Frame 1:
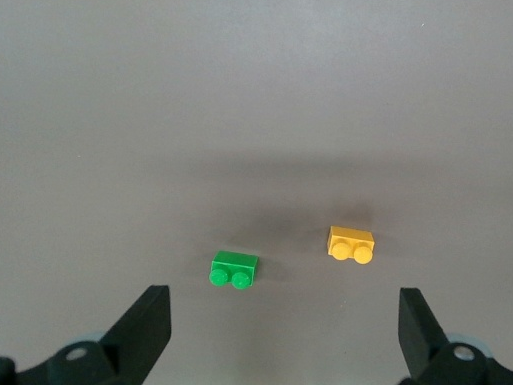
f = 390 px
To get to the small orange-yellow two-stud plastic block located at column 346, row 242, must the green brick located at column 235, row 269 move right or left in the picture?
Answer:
right
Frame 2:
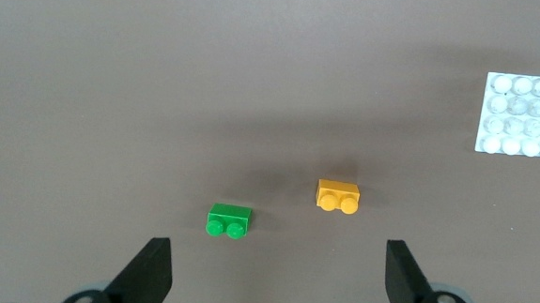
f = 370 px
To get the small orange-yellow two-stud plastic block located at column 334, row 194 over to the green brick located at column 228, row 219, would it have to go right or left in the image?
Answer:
left
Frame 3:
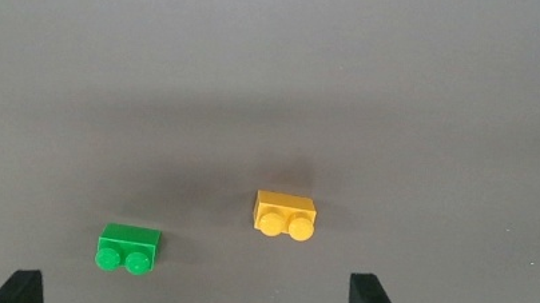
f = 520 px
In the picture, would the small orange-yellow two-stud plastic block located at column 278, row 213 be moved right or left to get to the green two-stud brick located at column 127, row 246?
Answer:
left
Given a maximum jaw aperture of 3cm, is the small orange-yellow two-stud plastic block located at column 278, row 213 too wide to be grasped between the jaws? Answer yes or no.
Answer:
yes
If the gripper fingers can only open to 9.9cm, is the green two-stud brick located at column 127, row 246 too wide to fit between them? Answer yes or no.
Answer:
no
